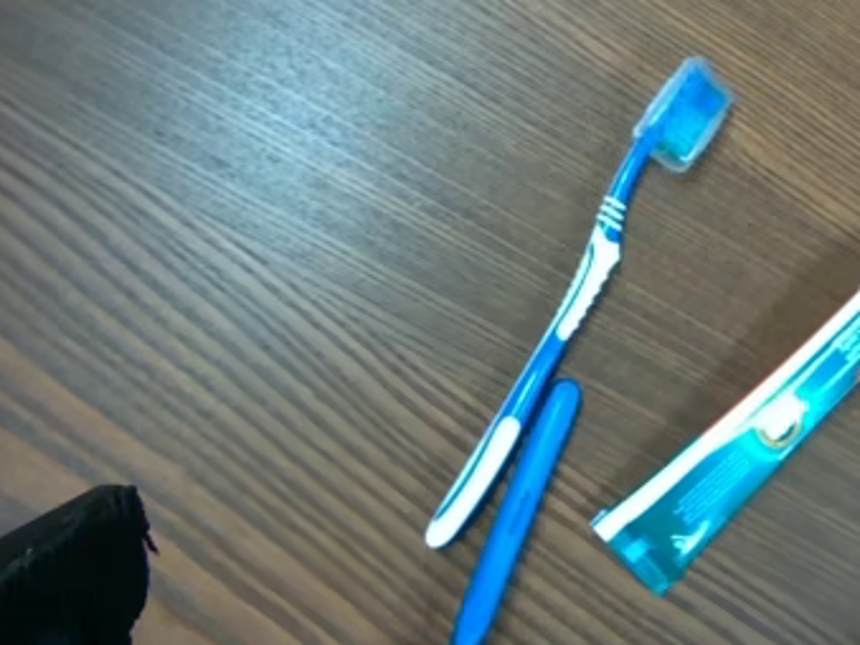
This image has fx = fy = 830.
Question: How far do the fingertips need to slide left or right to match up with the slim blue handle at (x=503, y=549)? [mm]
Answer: 13 millimeters left

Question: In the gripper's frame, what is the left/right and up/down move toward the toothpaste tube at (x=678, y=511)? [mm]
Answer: 44 millimeters right; 128 millimeters down

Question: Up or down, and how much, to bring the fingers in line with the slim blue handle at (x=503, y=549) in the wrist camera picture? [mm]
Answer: 132 millimeters down

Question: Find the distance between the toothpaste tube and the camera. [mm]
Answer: 271 millimeters

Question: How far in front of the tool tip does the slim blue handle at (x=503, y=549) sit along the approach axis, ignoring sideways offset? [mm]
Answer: 120 millimeters

